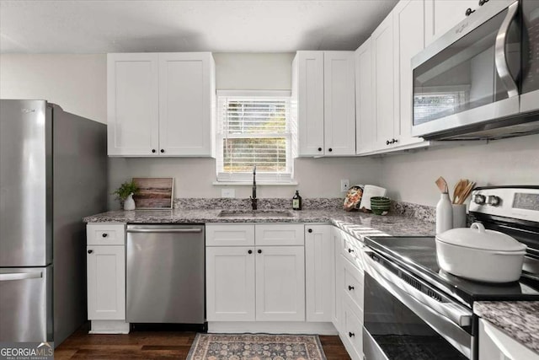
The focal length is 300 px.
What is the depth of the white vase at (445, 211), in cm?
146.2
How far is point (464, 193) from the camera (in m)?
1.570
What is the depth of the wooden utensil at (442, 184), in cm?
155.4
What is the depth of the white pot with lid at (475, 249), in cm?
86.8
